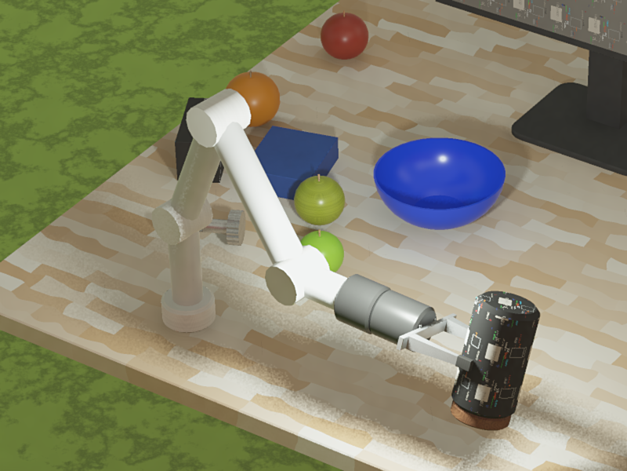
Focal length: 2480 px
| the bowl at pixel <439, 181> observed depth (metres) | 3.46 |
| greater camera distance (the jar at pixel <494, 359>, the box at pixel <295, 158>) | box |
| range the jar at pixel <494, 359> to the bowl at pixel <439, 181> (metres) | 0.70 |
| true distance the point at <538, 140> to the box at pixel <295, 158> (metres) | 0.36 |
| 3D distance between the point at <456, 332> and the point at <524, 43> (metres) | 0.99 |
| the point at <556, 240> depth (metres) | 3.36 |
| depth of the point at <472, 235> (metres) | 3.37 |
